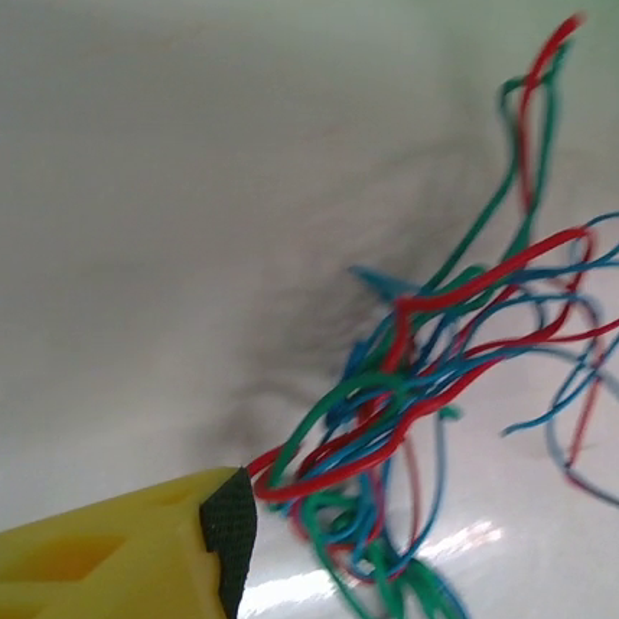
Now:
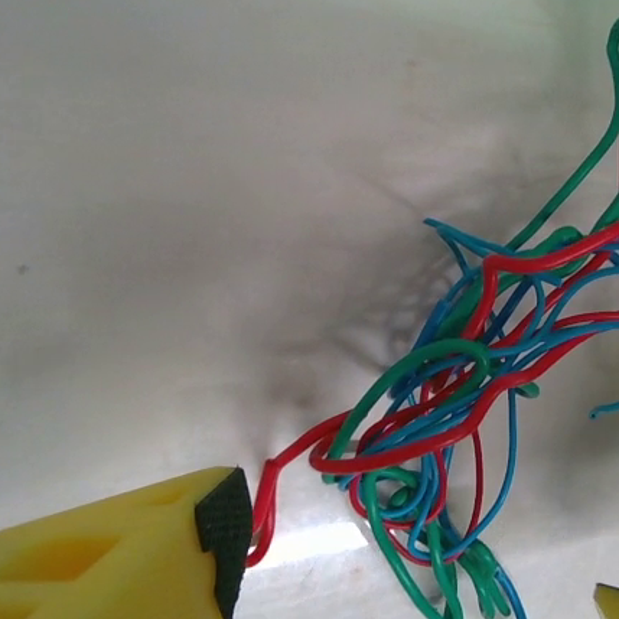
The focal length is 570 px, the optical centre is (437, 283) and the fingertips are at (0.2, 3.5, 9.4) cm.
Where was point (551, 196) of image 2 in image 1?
[463, 237]
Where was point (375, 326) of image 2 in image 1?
[310, 365]
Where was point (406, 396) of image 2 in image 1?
[336, 425]
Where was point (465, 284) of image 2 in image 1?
[385, 323]
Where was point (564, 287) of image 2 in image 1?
[475, 319]
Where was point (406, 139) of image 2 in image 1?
[328, 194]
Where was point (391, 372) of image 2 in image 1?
[319, 406]
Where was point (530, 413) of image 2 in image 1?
[457, 434]
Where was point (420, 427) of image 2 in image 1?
[350, 452]
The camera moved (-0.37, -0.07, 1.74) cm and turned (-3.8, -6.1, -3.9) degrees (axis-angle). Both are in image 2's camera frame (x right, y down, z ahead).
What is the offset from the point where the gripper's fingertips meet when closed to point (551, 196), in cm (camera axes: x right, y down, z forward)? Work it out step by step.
In image 1: (463, 237)
Lens distortion: small
With the camera's turn undone = (463, 237) rotated by (3.8, 6.1, 3.9) degrees = (529, 202)
Shift in x = 529 − 551 = -22 px
Pixels from centre = 529 − 437 = 92 px
Depth = (focal length × move right − pixels from centre × move ahead) / shift = (570 × (-0.37) − 92 × 1.74) / (-22) = (-210.9 − 160.08) / (-22) = -370.98 / (-22) = 16.9 cm
Right of the camera = (x − centre x) × depth / focal length = (551 − 437) × 16.9 / 570 = 3.4 cm
Down from the camera = (y − centre y) × depth / focal length = (196 − 283) × 16.9 / 570 = -2.6 cm
Offset = (right, down, depth) − fingertips = (3.4, -2.6, 16.9) − (0.2, 3.5, 9.4) = (3.2, -6.1, 7.5) cm
If I closed now, would that point be between the fingertips? no
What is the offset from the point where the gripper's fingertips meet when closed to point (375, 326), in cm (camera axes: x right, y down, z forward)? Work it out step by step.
In image 1: (310, 365)
Lens distortion: small
With the camera's turn undone = (310, 365) rotated by (3.8, 6.1, 3.9) degrees = (369, 319)
Shift in y = 319 − 326 = -7 px, too small to triangulate
Depth ≈ 14.7 cm
Right of the camera = (x − centre x) × depth / focal length = (375 − 437) × 14.7 / 570 = -1.6 cm
Down from the camera = (y − centre y) × depth / focal length = (326 − 283) × 14.7 / 570 = 1.1 cm
Offset = (right, down, depth) − fingertips = (-1.6, 1.1, 14.7) − (0.2, 3.5, 9.4) = (-1.8, -2.4, 5.3) cm
If I closed now, would that point be between the fingertips? no
